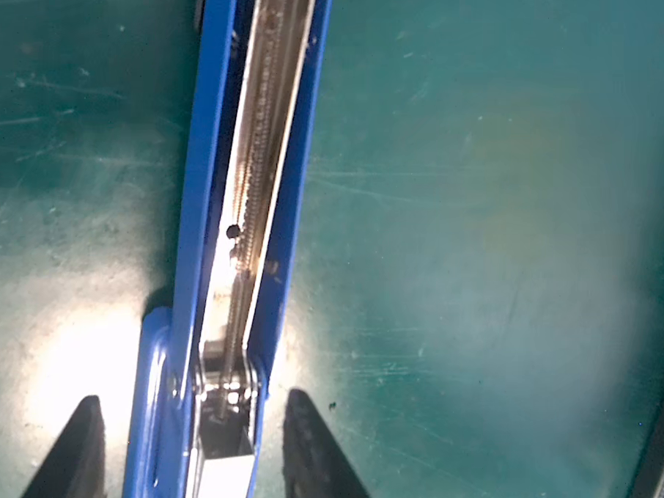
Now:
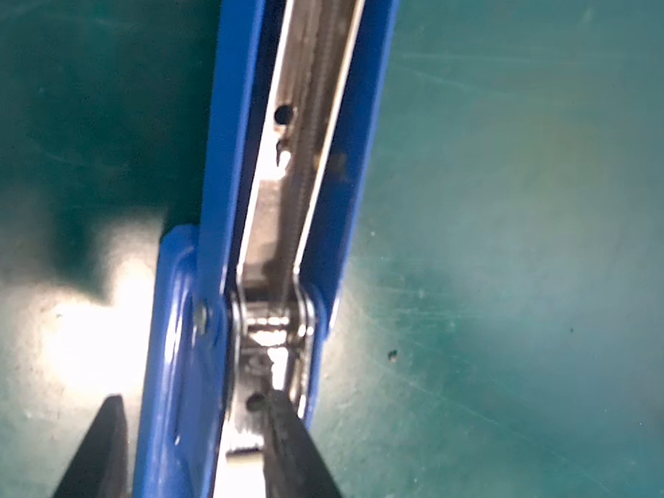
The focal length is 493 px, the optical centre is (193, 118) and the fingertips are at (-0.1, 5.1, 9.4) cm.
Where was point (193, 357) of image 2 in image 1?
[168, 414]
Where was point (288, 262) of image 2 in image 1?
[237, 340]
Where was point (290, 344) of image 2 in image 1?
[240, 403]
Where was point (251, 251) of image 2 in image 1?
[210, 331]
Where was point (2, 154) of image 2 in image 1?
[21, 256]
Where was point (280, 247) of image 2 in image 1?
[231, 329]
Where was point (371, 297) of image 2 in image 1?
[313, 358]
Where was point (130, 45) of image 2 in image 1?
[119, 174]
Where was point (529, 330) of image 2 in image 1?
[445, 383]
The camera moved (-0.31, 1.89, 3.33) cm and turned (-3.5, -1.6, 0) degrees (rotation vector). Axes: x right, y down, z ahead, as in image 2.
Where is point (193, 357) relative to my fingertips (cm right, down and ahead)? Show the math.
Same point in image 1: (168, 414)
Lens distortion: small, but non-square pixels can throw off triangulation
Depth ≈ 10.2 cm
Right of the camera ≈ 0.0 cm
Down from the camera ≈ 4.6 cm
From the fingertips = (right, down, depth) − fingertips = (0.0, 4.6, 10.2) − (-0.1, 5.1, 9.4) = (0.1, -0.5, 0.8) cm
Would the fingertips close on that exact spot? maybe
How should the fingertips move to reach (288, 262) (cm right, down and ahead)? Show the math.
Same point in image 1: (237, 340)
Lens distortion: small, but non-square pixels can throw off triangulation
Depth ≈ 9.6 cm
Right of the camera ≈ 1.9 cm
Down from the camera ≈ 2.6 cm
From the fingertips = (right, down, depth) − fingertips = (1.9, 2.6, 9.6) − (-0.1, 5.1, 9.4) = (2.0, -2.5, 0.2) cm
Would the fingertips close on that exact spot? no
